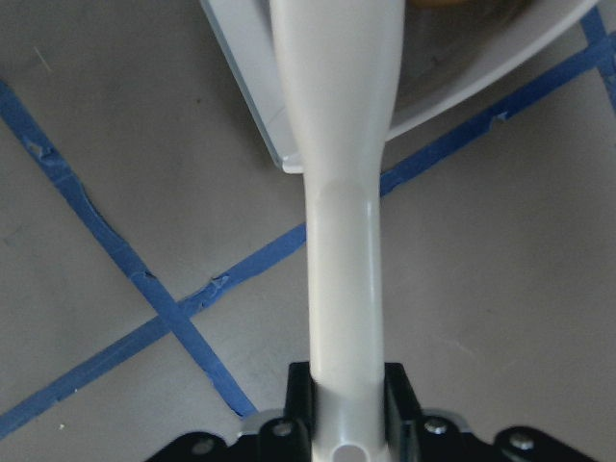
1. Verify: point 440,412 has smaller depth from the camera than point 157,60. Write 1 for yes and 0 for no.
1
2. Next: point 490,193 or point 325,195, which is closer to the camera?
Point 325,195.
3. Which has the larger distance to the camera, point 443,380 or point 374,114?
Point 443,380.
